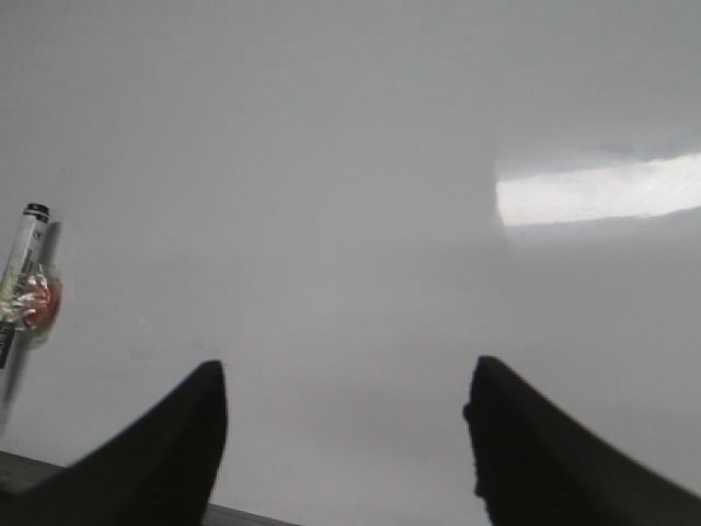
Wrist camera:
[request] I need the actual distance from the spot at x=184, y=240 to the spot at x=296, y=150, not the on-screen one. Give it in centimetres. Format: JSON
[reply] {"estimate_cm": 9}
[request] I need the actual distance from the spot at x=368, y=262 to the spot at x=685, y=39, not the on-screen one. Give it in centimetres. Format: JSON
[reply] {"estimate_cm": 19}
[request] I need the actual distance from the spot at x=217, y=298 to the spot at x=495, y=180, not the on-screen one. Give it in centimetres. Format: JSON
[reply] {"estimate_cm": 17}
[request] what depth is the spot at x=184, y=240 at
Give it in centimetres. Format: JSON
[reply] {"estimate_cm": 34}
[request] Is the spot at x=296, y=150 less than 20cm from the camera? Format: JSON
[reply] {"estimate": false}
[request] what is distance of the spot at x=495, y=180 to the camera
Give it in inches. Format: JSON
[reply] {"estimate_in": 11}
